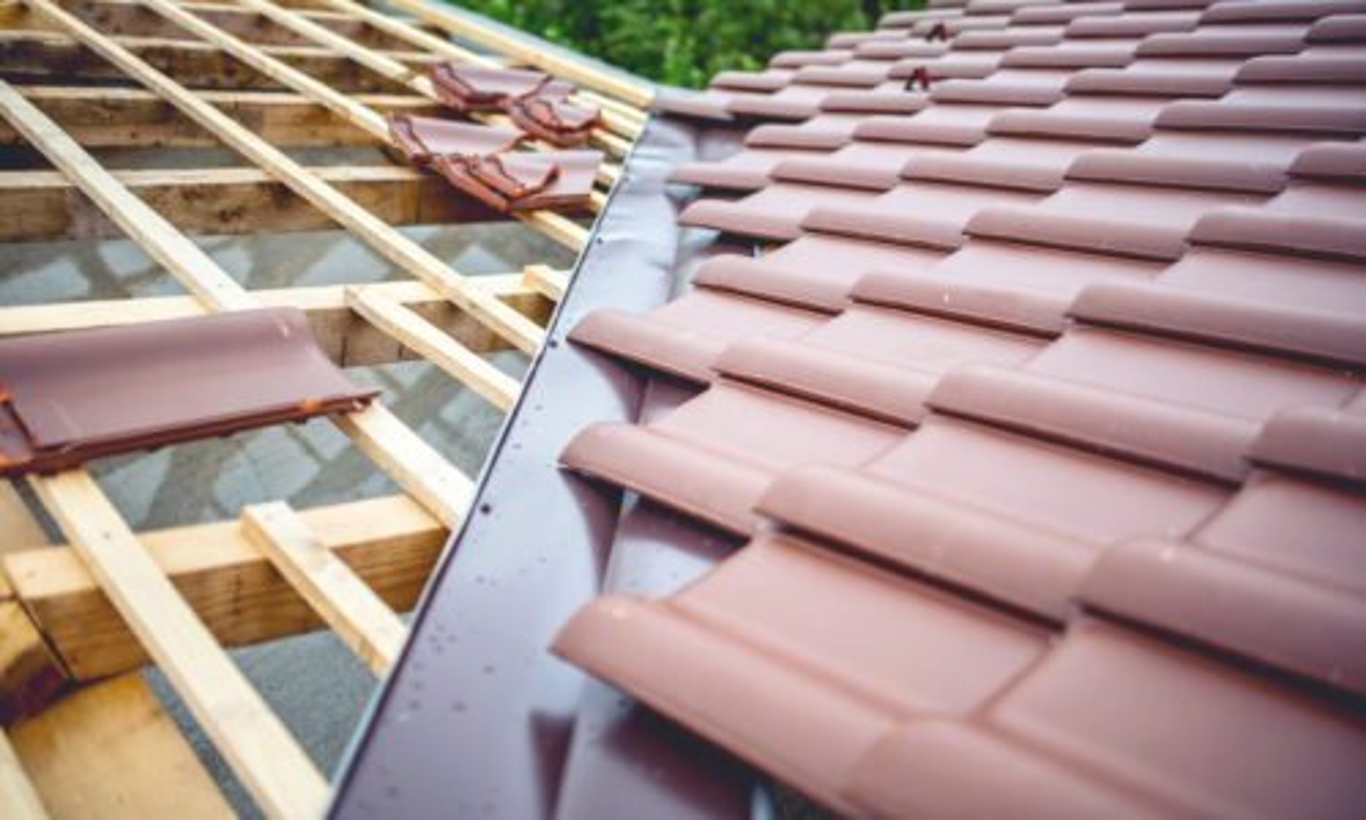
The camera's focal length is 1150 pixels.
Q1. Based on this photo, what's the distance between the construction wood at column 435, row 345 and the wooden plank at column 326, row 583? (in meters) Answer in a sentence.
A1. Measured point to point, the construction wood at column 435, row 345 and the wooden plank at column 326, row 583 are 0.8 metres apart.

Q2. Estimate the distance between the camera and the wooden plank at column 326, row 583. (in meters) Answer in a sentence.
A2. Along the camera's viewing axis, the wooden plank at column 326, row 583 is 1.9 metres out.

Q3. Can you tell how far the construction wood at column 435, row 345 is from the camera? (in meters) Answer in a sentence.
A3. The construction wood at column 435, row 345 lies at roughly 2.6 metres from the camera.

